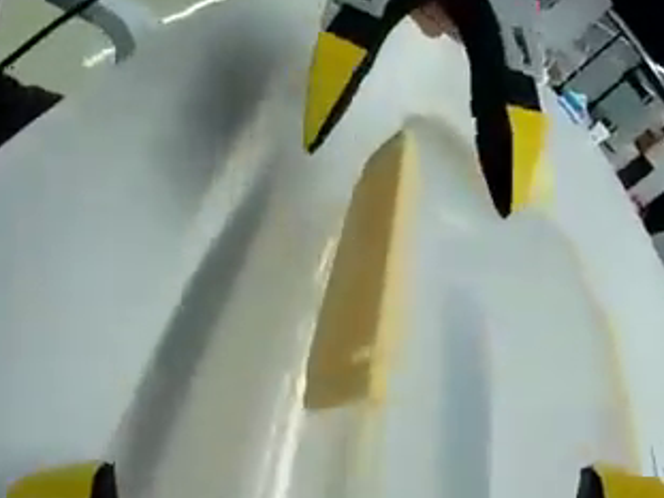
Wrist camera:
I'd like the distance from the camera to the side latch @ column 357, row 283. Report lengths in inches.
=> 4.8 inches
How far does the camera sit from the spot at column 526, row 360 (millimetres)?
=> 286 millimetres
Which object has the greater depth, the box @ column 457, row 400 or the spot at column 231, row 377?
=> the box @ column 457, row 400
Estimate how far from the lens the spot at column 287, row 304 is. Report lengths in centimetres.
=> 19.3 centimetres
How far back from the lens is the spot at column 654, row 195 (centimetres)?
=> 270.4 centimetres
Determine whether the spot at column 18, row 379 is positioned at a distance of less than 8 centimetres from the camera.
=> no
